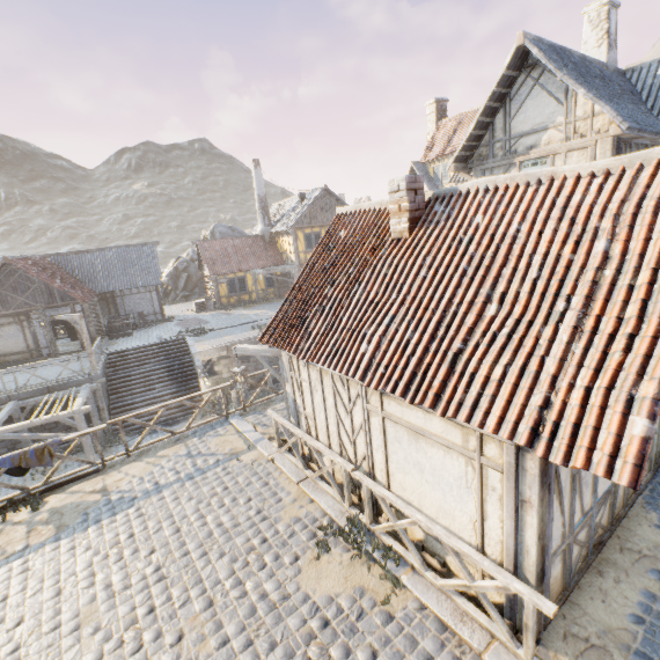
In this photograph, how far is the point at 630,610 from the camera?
204 inches

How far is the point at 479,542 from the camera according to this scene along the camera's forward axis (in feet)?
16.9

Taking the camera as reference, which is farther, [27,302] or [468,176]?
[27,302]

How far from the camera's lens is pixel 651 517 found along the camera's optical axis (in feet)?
21.6

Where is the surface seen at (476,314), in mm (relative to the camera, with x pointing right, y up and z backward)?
(2147, 234, -5412)

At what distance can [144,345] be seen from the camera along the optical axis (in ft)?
73.3

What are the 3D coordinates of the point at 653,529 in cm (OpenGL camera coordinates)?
(549, -338, -634)

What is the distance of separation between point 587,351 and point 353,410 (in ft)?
12.8

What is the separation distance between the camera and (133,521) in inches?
313

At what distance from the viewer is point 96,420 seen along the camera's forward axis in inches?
695

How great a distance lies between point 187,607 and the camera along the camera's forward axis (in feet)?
19.6

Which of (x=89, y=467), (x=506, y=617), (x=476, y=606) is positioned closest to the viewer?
(x=506, y=617)

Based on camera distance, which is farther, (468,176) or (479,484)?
(468,176)

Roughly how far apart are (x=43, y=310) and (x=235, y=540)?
819 inches

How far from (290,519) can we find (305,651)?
2.48 metres

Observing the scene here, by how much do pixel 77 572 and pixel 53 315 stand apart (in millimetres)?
19634

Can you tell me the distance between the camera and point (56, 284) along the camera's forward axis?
2086 centimetres

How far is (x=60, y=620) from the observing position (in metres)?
6.00

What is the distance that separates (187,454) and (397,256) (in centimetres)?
773

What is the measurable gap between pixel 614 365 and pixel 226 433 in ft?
32.1

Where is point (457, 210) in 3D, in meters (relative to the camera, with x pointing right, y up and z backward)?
(2.41, 2.26, -6.92)

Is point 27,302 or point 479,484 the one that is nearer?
point 479,484

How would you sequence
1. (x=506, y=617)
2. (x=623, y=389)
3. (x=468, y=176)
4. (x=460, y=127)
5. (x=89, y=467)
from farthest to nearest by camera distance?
(x=460, y=127)
(x=468, y=176)
(x=89, y=467)
(x=506, y=617)
(x=623, y=389)
